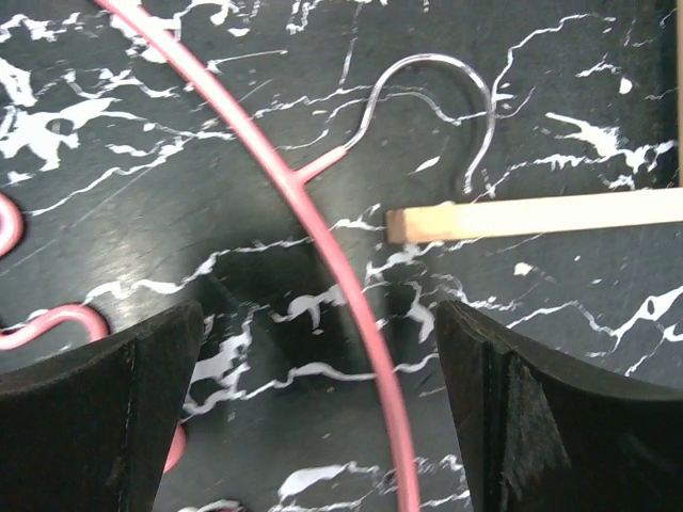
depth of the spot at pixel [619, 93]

The depth of the spot at pixel [619, 93] is 17.7 cm.

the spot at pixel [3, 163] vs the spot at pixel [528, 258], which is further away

Of the spot at pixel [3, 163] and the spot at pixel [528, 258], the more distant from the viewpoint is the spot at pixel [528, 258].

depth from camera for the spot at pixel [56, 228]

Relative to the camera, the spot at pixel [56, 228] sits at a depth of 14.6 cm.

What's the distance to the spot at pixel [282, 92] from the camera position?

In this image, the depth of the spot at pixel [282, 92] is roughly 15.5 cm.

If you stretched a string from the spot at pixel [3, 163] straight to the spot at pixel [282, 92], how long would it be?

The segment joining the spot at pixel [3, 163] and the spot at pixel [282, 92] has a length of 9.9 cm.

